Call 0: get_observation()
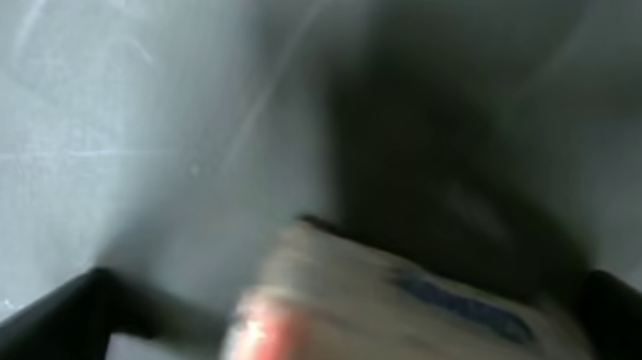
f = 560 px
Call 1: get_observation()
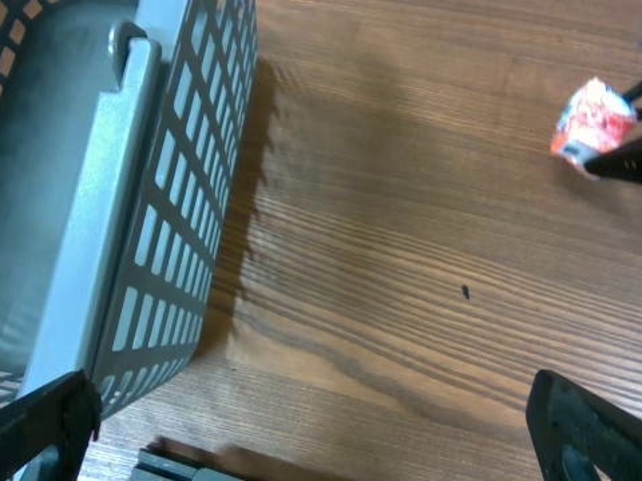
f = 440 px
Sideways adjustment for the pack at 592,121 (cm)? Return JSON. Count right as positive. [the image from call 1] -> {"right_cm": 23.1}
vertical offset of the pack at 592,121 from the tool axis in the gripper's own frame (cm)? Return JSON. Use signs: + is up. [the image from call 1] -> {"up_cm": 0.5}
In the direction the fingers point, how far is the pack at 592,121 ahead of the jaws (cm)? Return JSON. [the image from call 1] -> {"value_cm": 29.0}
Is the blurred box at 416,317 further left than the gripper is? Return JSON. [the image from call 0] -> {"value": false}
